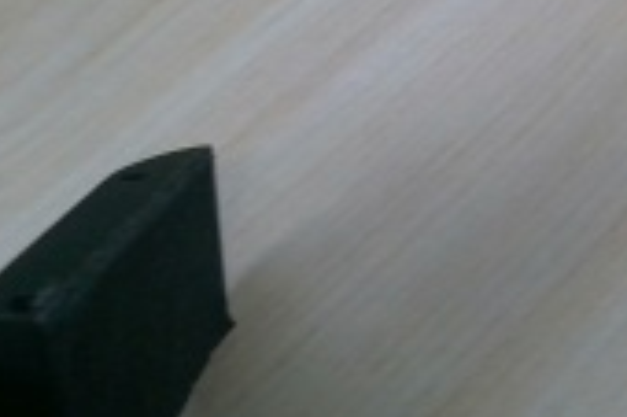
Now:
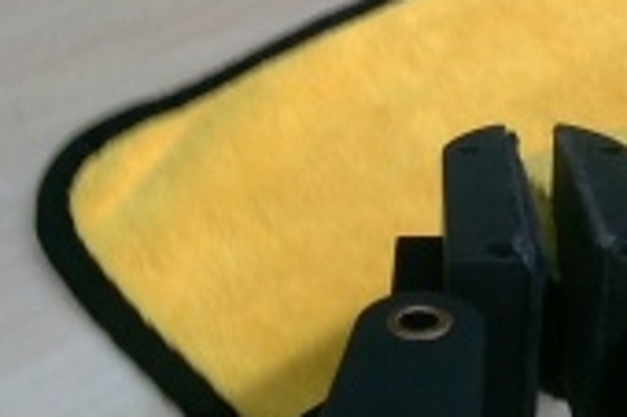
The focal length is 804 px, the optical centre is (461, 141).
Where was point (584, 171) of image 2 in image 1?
on the gripper
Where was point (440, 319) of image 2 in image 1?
on the gripper
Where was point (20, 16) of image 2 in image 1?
out of view
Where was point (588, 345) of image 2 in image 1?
on the gripper
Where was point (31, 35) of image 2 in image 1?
out of view
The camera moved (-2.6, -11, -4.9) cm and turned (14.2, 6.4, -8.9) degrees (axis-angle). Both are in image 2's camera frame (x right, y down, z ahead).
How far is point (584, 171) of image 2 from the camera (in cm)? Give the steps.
Same point in image 1: it moves with the camera, so can't triangulate
Depth: about 9.6 cm
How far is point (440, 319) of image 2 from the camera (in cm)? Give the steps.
Same point in image 1: it moves with the camera, so can't triangulate
Depth: about 7.4 cm
